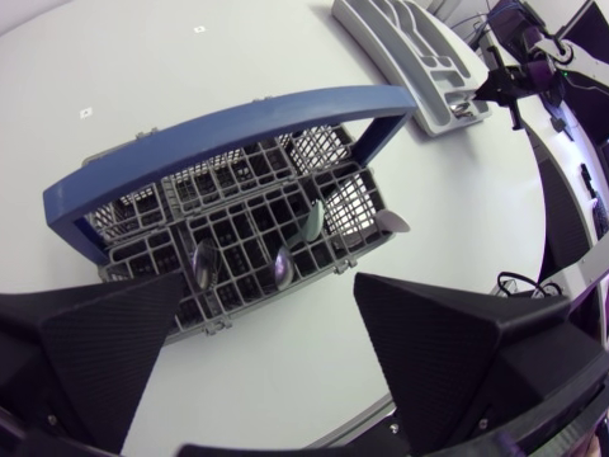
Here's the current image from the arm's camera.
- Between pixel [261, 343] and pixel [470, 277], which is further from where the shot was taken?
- Pixel [470, 277].
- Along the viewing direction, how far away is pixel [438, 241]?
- It's about 40.4 centimetres away.
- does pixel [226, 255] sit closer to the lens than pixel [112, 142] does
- yes
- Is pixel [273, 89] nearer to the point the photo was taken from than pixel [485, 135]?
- yes
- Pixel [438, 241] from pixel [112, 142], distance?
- About 47.3 centimetres, straight-line.
